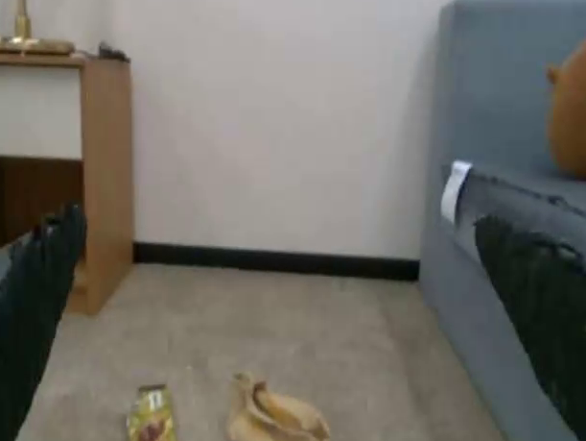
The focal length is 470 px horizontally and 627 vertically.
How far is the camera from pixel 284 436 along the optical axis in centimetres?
67.2

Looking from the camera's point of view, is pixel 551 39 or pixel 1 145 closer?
pixel 1 145

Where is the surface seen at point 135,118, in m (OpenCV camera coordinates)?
(-0.448, -0.217, 1.283)

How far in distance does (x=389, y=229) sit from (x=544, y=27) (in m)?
0.511

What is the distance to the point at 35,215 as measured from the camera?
1274 mm

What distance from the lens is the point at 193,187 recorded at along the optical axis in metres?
1.316

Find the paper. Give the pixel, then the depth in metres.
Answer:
(278, 439), 0.674 metres

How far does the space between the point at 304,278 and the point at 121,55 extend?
67.0 cm

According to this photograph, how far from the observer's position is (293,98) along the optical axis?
1.290m

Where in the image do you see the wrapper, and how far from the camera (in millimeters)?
(153, 431), 694 millimeters

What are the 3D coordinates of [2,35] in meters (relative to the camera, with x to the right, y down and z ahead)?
(-0.817, -0.392, 1.222)

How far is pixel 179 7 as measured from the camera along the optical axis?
1.244 meters

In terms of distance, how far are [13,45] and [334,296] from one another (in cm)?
88.4

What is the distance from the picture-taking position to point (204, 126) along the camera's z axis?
4.242 feet

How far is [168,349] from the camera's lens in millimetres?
938

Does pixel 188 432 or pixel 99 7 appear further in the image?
pixel 99 7

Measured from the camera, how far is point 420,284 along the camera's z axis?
131.4 cm

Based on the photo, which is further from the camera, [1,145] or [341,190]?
[341,190]

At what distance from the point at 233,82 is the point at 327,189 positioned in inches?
13.58
